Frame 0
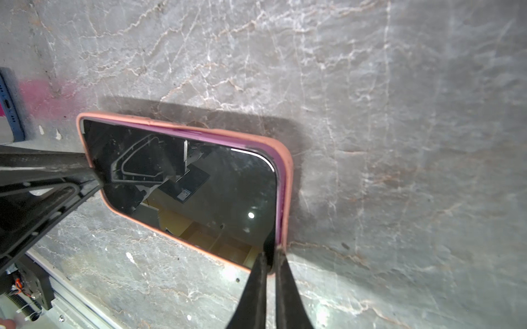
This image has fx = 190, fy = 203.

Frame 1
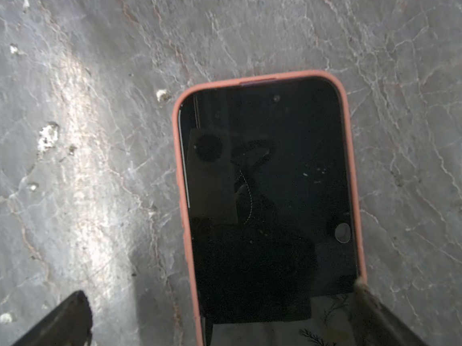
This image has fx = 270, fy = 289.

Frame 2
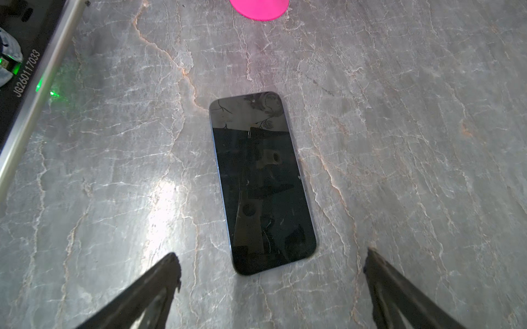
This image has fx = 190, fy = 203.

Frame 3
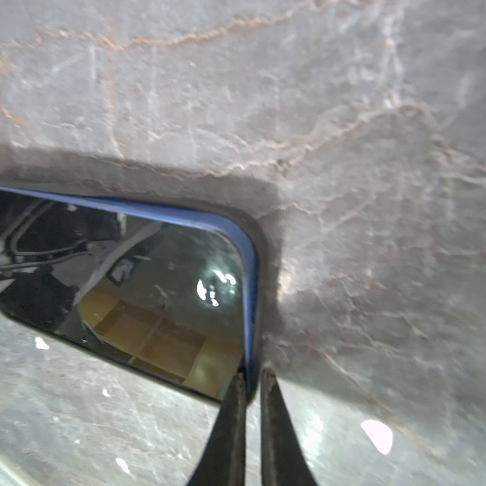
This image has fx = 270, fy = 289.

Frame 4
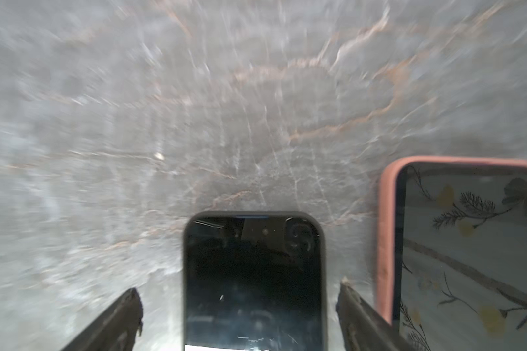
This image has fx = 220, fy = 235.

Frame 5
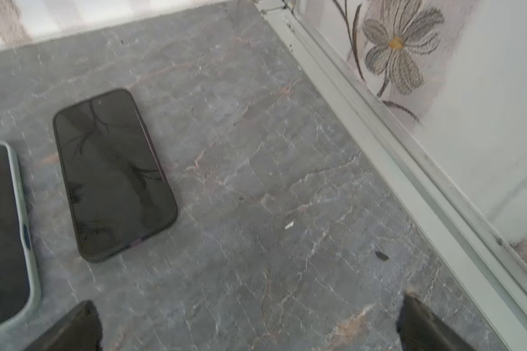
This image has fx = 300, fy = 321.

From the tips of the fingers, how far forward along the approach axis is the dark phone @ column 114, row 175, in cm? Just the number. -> 15.0
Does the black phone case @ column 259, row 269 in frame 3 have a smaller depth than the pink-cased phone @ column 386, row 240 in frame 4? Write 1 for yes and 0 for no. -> 1
